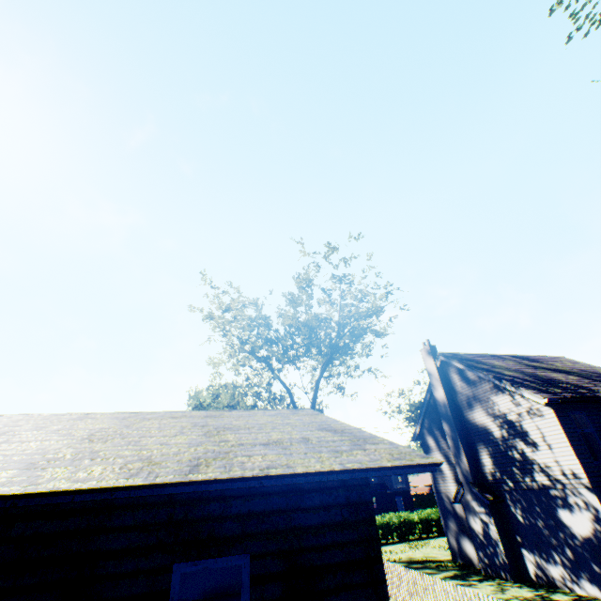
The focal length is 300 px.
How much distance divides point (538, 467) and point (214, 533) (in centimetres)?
1597

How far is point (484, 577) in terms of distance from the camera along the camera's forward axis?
14906 millimetres

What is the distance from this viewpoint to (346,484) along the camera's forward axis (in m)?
5.17

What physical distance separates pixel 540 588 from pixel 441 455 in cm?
720

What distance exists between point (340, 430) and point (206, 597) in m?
11.2

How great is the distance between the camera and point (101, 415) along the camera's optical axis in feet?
28.4

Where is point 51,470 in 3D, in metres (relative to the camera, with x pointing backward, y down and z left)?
(-3.87, 2.18, 3.21)

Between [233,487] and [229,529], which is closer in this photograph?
[233,487]

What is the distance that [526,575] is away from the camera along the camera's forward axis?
45.9 ft

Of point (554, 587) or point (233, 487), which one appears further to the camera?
point (554, 587)

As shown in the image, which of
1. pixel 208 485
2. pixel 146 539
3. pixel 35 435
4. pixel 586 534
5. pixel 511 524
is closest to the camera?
pixel 208 485

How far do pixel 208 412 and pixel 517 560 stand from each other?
55.0ft

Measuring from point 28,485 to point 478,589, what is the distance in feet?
60.3

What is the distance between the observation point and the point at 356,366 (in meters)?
27.5

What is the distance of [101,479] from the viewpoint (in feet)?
11.7

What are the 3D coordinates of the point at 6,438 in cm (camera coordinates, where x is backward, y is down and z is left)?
(-566, 259, 555)

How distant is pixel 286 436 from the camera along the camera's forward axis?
6098 millimetres

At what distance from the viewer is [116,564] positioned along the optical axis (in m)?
3.97

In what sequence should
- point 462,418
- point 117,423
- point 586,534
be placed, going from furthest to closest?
point 462,418
point 586,534
point 117,423

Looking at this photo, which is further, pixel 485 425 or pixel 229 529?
pixel 485 425

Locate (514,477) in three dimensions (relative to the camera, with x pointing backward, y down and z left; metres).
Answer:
(-14.87, 8.76, -10.57)

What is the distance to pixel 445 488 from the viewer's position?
19.1 meters

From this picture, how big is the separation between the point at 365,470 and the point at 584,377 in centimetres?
2034
